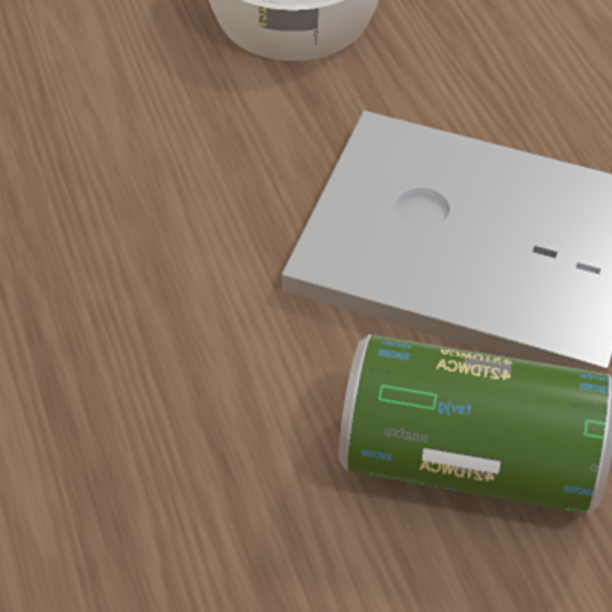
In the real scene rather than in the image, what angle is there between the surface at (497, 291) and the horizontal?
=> 0°.
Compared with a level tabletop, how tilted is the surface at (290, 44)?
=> 77°.
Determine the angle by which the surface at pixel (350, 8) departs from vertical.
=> 2°.
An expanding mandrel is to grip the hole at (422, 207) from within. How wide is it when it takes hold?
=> 1.2 in.
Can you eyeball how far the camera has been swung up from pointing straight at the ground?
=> 38°.
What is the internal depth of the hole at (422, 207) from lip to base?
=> 0.2 in.
